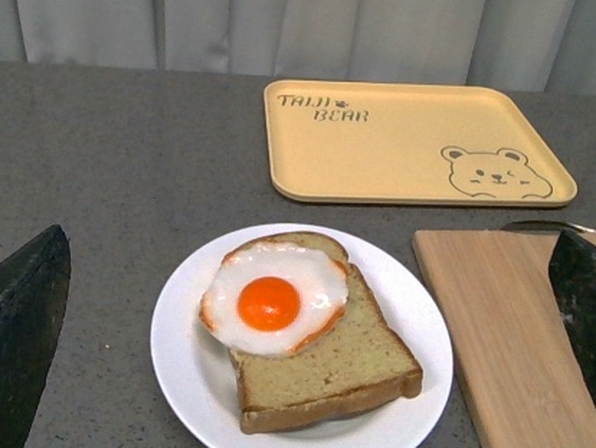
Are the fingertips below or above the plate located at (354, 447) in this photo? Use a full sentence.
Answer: In the photo, the fingertips are above the plate located at (354, 447).
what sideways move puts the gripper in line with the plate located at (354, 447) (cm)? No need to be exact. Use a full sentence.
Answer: To line the gripper up with the plate located at (354, 447), it needs to move 5 cm to the right.
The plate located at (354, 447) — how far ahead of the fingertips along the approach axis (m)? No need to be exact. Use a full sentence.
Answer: The fingertips would draw level with the plate located at (354, 447) after a forward move of 0.11 m.
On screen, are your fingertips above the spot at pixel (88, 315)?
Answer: Yes.
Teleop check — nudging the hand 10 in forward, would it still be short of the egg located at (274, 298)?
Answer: No.
